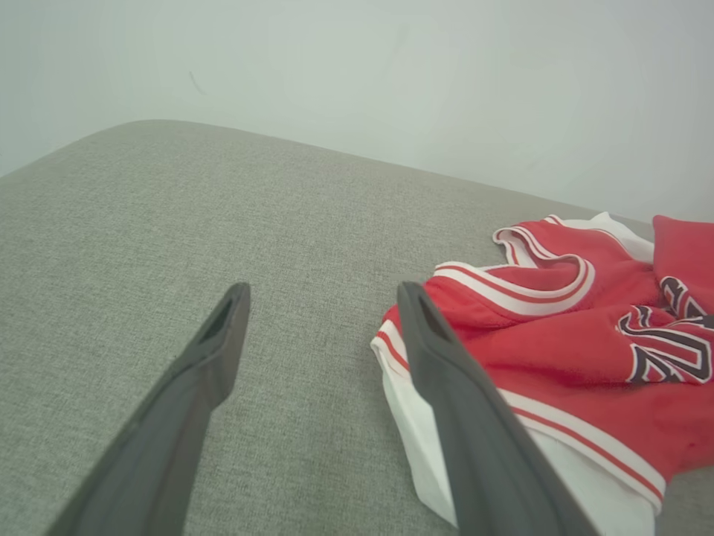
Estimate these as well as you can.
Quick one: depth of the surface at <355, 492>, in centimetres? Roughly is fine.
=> 15 cm, roughly.
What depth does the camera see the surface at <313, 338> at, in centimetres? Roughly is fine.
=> Looks like 20 cm.
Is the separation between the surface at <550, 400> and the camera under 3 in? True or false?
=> false
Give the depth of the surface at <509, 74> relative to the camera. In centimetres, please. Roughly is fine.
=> About 56 cm.
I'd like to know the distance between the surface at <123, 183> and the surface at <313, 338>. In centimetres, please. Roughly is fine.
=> That's roughly 22 cm.
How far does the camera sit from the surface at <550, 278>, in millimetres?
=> About 238 mm from the camera.
